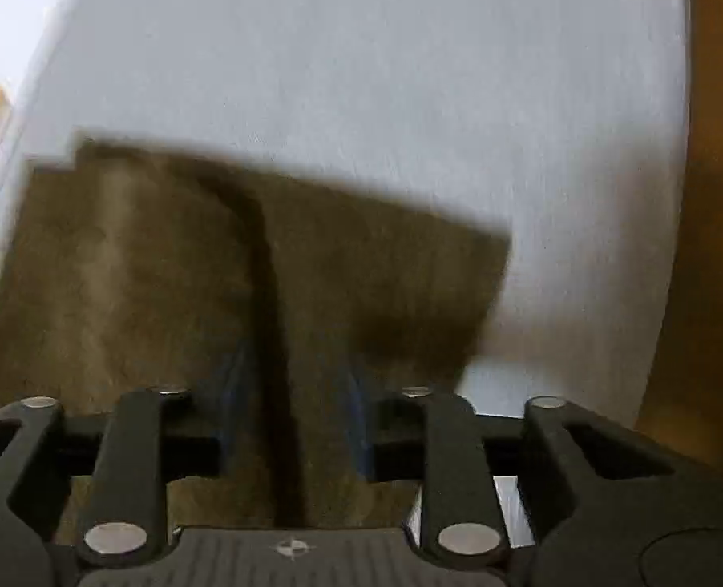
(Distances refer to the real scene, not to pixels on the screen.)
Q1. Point (692, 208) from point (533, 345), distance? Answer in a sentence.
A1. Point (692, 208) and point (533, 345) are 3.1 inches apart.

Q2. Camera-to-point (692, 208) range? Answer in a sentence.
A2. Point (692, 208) is at a depth of 7.8 inches.

Q3. What's the camera depth reading for point (672, 189)? Answer in a sentence.
A3. Seen from the camera, point (672, 189) lies at a depth of 8.0 inches.

Q4. Tell me the distance from the viewpoint to point (608, 10). Answer in a sentence.
A4. The camera depth at point (608, 10) is 8.6 inches.

Q5. Is point (202, 130) nearer than 5 inches to the camera or not?
A5. no

Q6. Between point (606, 139) and point (434, 47), how far is it? Tell me briefly.
A6. Straight-line distance, point (434, 47) to point (606, 139): 3.3 inches.

